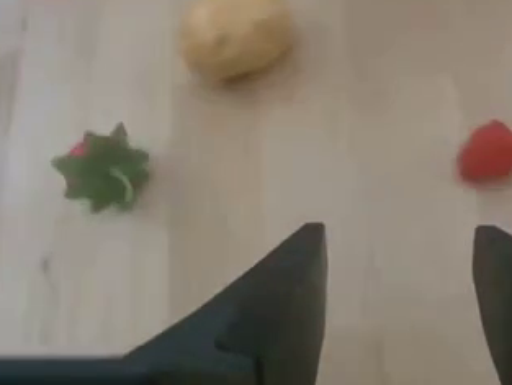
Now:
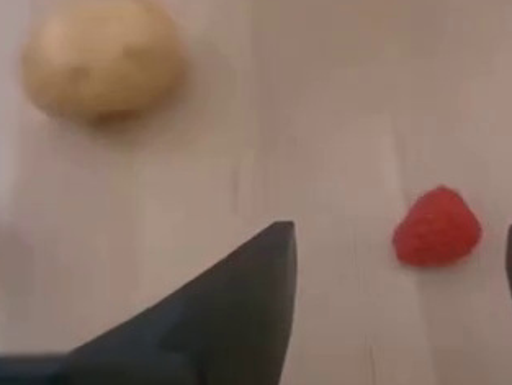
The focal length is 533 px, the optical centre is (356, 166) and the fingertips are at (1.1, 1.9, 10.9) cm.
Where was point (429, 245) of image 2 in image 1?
[483, 167]
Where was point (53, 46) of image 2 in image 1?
[201, 24]
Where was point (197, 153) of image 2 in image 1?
[305, 101]
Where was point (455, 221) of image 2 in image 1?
[503, 148]
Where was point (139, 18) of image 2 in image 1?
[263, 1]
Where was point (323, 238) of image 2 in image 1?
[401, 164]
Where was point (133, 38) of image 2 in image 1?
[259, 16]
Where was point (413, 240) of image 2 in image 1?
[470, 163]
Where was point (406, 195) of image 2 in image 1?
[465, 128]
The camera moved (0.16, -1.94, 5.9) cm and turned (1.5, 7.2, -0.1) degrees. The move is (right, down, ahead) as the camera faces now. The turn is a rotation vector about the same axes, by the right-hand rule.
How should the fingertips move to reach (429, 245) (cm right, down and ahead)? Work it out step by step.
In image 1: (483, 167)
Lens distortion: small
With the camera's turn undone = (483, 167) rotated by (-1.5, -7.2, 0.1) degrees = (414, 181)
Disparity in y = 181 - 245 = -64 px
Pixels from centre = 181 - 166 = 15 px
Depth = (focal length * move down - pixels from centre * move ahead) / disparity = (533 * (-1.94) - 15 * 5.9) / (-64) = (-1034.02 - 88.5) / (-64) = -1122.52 / (-64) = 17.5 cm
Right of the camera = (x - centre x) * depth / focal length = (429 - 356) * 17.5 / 533 = 2.4 cm
Down from the camera = (y - centre y) * depth / focal length = (245 - 166) * 17.5 / 533 = 2.6 cm
Offset = (right, down, depth) - fingertips = (2.4, 2.6, 17.5) - (1.1, 1.9, 10.9) = (1.3, 0.7, 6.6) cm
Is that point where the fingertips would close? no
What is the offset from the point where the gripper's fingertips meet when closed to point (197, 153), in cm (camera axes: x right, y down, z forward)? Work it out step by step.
In image 1: (305, 101)
Lens distortion: small
With the camera's turn undone = (305, 101) rotated by (-1.5, -7.2, 0.1) degrees = (237, 114)
Disparity in x = 237 - 197 = 40 px
Pixels from centre = 237 - 356 = -119 px
Depth = (focal length * move right - pixels from centre * move ahead) / disparity = (533 * 0.16 - (-119) * 5.9) / 40 = (85.28 - (-702.1)) / 40 = 787.38 / 40 = 19.7 cm
Right of the camera = (x - centre x) * depth / focal length = (197 - 356) * 19.7 / 533 = -5.9 cm
Down from the camera = (y - centre y) * depth / focal length = (153 - 166) * 19.7 / 533 = -0.5 cm
Offset = (right, down, depth) - fingertips = (-5.9, -0.5, 19.7) - (1.1, 1.9, 10.9) = (-7.0, -2.4, 8.8) cm
Is that point where the fingertips would close? no
